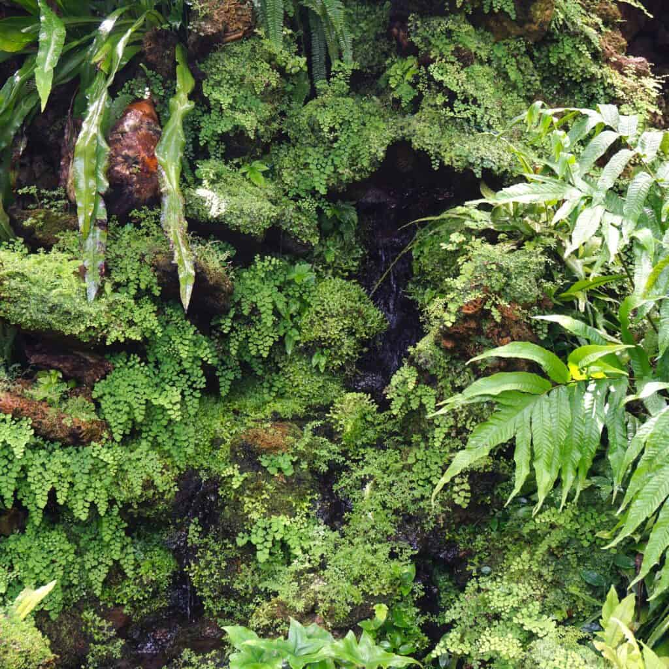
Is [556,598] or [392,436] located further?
[392,436]

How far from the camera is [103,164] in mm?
4227

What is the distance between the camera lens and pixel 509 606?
368 cm

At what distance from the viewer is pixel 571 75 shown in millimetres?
5551

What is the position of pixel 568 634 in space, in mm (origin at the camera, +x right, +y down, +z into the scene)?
(1262, 1617, 3482)

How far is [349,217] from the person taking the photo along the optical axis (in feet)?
17.6

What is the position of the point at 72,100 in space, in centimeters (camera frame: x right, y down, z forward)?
(-197, -175, 485)

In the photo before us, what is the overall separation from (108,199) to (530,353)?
303 cm

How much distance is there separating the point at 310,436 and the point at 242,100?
2.56 m

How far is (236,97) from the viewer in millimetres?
4867

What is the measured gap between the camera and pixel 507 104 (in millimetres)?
5219

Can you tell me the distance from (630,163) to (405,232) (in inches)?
75.5

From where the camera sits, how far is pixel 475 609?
3846 millimetres

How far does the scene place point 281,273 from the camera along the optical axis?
498 centimetres

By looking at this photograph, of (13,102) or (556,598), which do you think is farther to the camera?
(13,102)

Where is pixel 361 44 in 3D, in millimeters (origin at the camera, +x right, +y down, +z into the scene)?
(230, -2467, 5492)

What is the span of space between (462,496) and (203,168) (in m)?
2.92

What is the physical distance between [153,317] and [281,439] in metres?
1.25

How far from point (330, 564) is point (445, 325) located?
5.59ft

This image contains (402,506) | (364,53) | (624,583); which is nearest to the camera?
(624,583)

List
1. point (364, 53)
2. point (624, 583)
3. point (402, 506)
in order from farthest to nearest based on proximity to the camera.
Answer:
1. point (364, 53)
2. point (402, 506)
3. point (624, 583)

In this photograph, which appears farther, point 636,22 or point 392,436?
point 636,22

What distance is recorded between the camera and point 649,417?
3566mm
